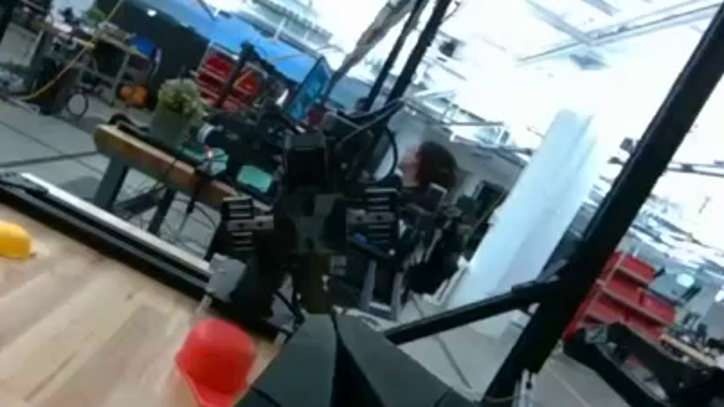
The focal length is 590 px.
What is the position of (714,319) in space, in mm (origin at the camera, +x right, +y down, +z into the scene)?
(2776, 938, 4964)

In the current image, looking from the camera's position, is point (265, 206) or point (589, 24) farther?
point (589, 24)

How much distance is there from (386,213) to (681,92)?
16.91 inches

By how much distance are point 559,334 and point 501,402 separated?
4.73 inches

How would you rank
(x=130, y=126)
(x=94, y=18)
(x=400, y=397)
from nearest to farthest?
(x=400, y=397) → (x=130, y=126) → (x=94, y=18)

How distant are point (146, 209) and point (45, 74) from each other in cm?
327.5

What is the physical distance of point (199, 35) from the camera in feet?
16.32

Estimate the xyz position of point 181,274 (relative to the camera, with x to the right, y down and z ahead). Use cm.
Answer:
(-24.4, 9.5, 75.6)

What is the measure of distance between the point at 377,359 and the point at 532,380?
79.6 cm

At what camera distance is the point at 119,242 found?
0.75m

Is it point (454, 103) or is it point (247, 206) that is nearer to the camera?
point (247, 206)

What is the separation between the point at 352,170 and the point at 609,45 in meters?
5.12

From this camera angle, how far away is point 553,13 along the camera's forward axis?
5255 millimetres

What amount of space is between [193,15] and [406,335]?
482.7cm

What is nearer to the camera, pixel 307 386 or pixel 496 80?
pixel 307 386

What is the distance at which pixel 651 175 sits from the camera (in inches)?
31.43

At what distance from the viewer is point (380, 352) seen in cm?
8.8

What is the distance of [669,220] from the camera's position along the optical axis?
516.2cm

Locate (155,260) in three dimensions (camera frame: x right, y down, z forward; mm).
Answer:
(-277, 76, 751)

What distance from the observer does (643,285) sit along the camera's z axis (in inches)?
203.68

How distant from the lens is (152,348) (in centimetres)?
55.4

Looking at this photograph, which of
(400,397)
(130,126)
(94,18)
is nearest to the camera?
(400,397)

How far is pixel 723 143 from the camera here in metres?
5.07
